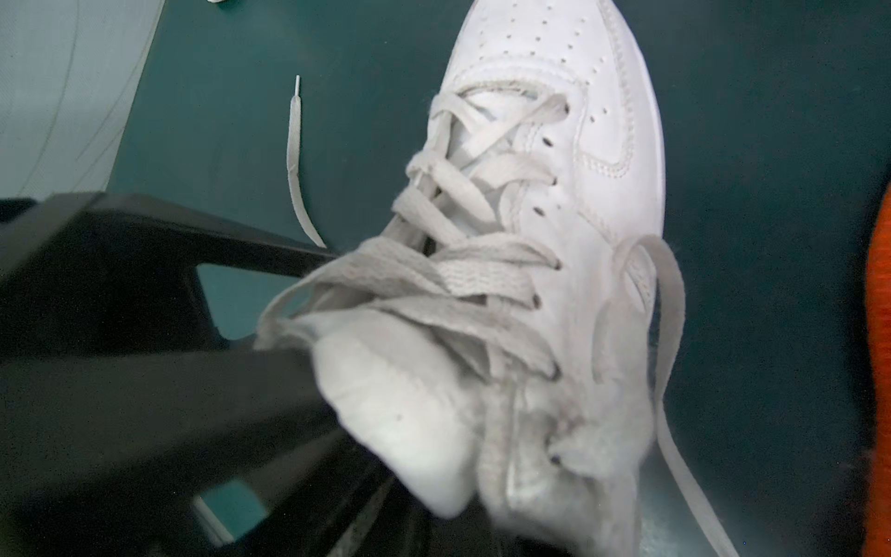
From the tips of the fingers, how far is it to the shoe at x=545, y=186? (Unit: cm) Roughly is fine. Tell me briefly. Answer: From the end effector fingertips to the shoe at x=545, y=186 it is 8 centimeters.
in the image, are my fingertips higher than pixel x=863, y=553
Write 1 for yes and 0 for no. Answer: 1.
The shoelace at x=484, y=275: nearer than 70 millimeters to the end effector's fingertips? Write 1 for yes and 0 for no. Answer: 1
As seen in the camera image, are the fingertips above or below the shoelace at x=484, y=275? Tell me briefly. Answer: The fingertips appear below the shoelace at x=484, y=275 in the camera image.
